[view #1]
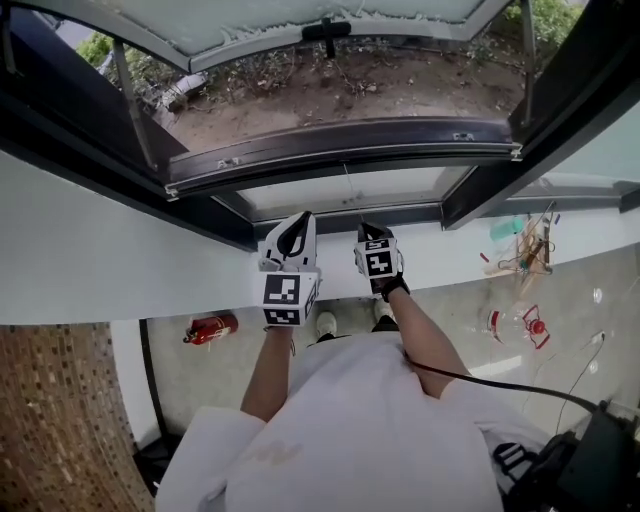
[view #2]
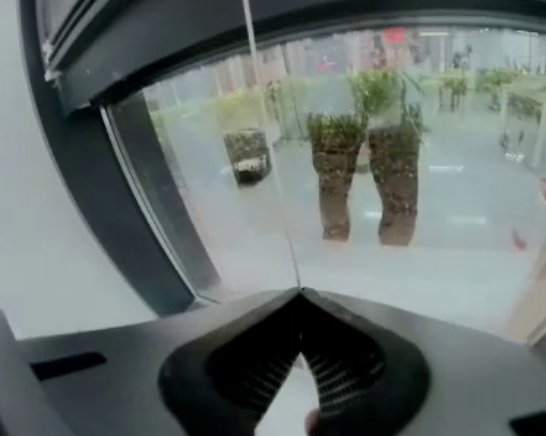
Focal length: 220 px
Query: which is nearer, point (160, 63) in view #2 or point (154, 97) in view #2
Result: Point (160, 63) in view #2
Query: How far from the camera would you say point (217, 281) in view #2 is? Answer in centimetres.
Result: 58.1 centimeters
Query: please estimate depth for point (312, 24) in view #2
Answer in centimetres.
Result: 13.8 centimeters
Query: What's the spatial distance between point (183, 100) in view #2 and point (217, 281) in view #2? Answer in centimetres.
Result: 44.0 centimeters
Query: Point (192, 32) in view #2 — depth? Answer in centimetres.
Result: 12.9 centimeters
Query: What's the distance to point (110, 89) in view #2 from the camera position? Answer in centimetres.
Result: 23.3 centimeters
